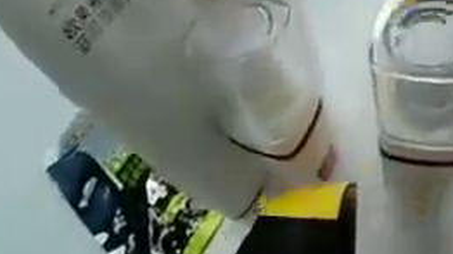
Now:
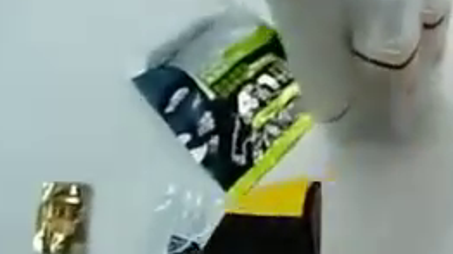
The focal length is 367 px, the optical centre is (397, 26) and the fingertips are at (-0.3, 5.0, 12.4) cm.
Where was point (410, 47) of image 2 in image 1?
[300, 128]
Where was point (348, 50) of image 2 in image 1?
[224, 138]
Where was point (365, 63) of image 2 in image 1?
[249, 153]
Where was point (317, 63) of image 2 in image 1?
[184, 165]
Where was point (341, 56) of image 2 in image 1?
[218, 145]
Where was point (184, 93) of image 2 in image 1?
[94, 184]
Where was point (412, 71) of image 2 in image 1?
[313, 155]
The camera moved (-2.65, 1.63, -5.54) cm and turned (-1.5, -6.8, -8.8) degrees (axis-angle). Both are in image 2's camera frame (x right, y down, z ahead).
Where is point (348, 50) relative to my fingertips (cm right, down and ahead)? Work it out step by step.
Match in image 1: (224, 138)
Lens distortion: too large to triangulate
Depth ≈ 16.6 cm
Right of the camera = (x - centre x) * depth / focal length = (348 - 397) * 16.6 / 367 = -2.2 cm
Down from the camera = (y - centre y) * depth / focal length = (50 - 26) * 16.6 / 367 = 1.1 cm
From the fingertips = (right, down, depth) - fingertips = (-2.2, 1.1, 16.6) - (-0.3, 5.0, 12.4) = (-1.9, -3.9, 4.2) cm
Would closing now pinch that exact spot? no
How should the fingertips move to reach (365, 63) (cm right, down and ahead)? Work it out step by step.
Match in image 1: (249, 153)
Lens distortion: too large to triangulate
Depth ≈ 16.5 cm
Right of the camera = (x - centre x) * depth / focal length = (365 - 397) * 16.5 / 367 = -1.4 cm
Down from the camera = (y - centre y) * depth / focal length = (63 - 26) * 16.5 / 367 = 1.7 cm
From the fingertips = (right, down, depth) - fingertips = (-1.4, 1.7, 16.5) - (-0.3, 5.0, 12.4) = (-1.1, -3.3, 4.1) cm
Would closing now pinch that exact spot? no
